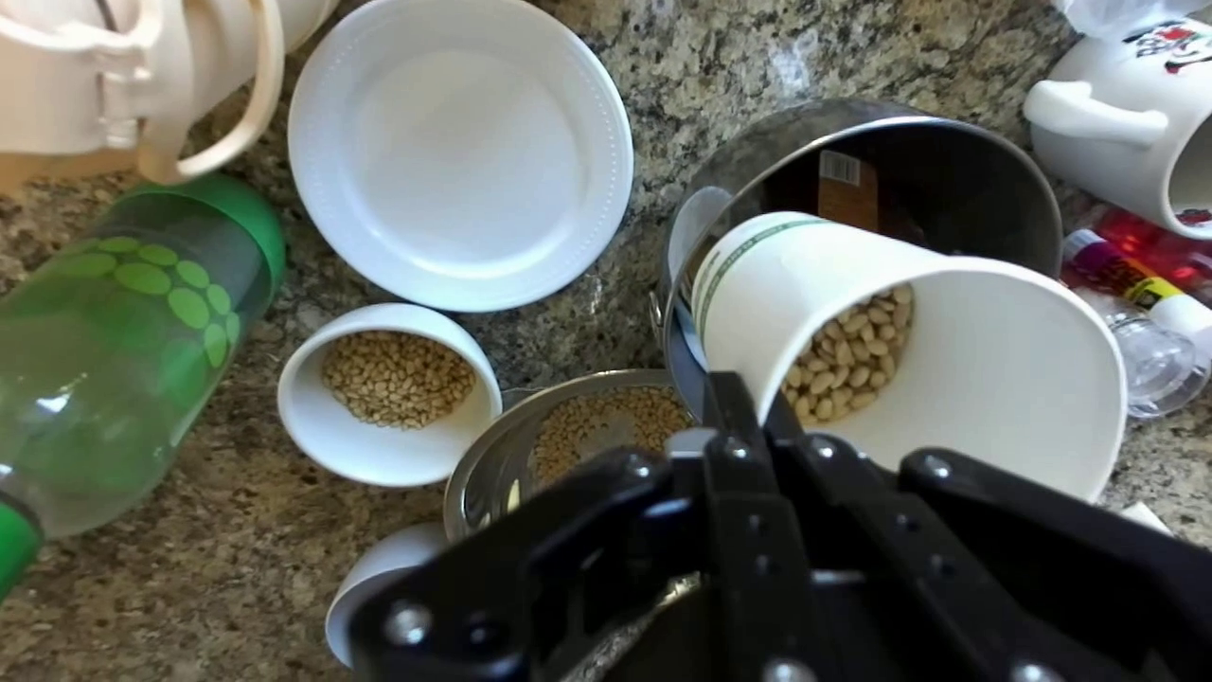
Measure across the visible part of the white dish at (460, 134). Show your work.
Real size ≈ 18.9 cm
Opposite edges: (290, 155), (632, 155)
Apparent size = 632 − 290 = 342 px
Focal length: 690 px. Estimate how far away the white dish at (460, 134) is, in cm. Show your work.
Depth = focal length × real size / apparent size = 690 × 18.9 / 342 = 38.1 cm
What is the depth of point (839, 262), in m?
0.17
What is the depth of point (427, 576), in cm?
9.3
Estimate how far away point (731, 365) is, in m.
0.17
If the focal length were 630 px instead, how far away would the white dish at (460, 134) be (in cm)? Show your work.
Depth = focal length × real size / apparent size = 630 × 18.9 / 342 = 34.8 cm
